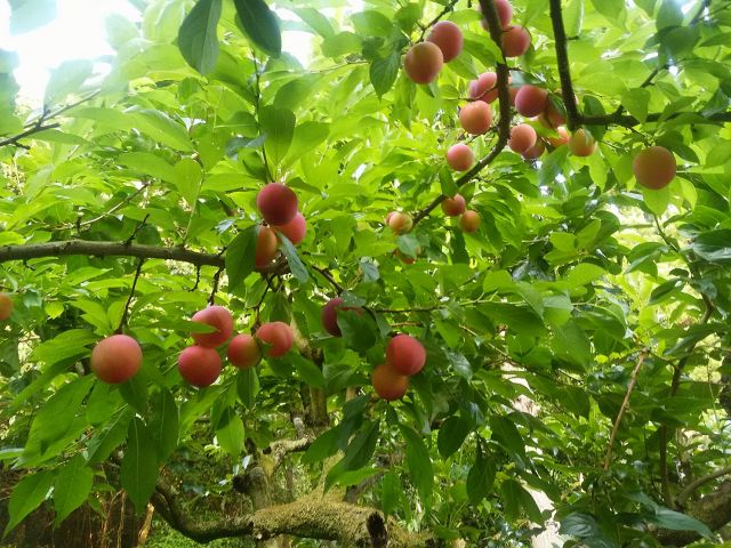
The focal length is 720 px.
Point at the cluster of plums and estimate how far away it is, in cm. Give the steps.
Pixel: (238, 348)
Edges: (178, 359), (291, 331)
Size in the image = √((291 - 178)² + (359 - 331)²) = 116 px
Physical size ≈ 10.9 cm
Distance = focal length × physical size / size in the image = 720 × 10.9 / 116 = 67.7 cm
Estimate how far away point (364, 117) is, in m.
0.719
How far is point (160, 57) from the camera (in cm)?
61.0
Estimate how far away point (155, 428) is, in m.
0.693
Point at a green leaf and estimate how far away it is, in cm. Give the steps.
Pixel: (139, 465)
Edges: (138, 417), (139, 512)
Size in the image = √((139 - 138)² + (512 - 417)²) = 95 px
Physical size ≈ 8.8 cm
Distance = focal length × physical size / size in the image = 720 × 8.8 / 95 = 66.7 cm
